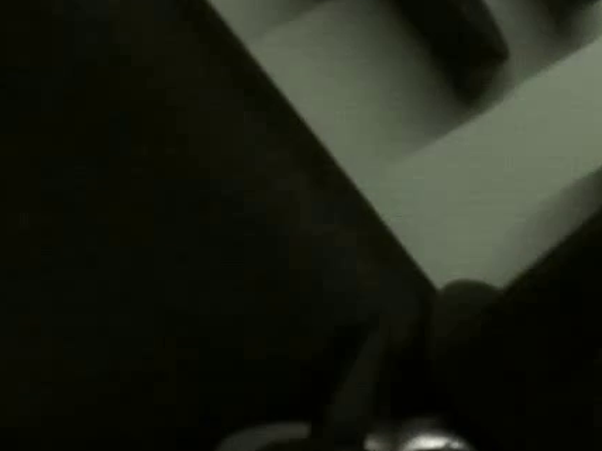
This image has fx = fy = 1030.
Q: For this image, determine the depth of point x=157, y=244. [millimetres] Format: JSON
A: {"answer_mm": 170}
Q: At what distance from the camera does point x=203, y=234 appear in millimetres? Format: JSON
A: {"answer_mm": 170}
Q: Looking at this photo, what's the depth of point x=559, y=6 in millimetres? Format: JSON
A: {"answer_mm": 169}
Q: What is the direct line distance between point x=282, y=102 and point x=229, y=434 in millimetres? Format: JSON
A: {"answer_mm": 58}
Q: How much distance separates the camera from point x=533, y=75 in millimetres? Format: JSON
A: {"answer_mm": 175}
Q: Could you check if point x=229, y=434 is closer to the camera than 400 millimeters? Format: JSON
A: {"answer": true}
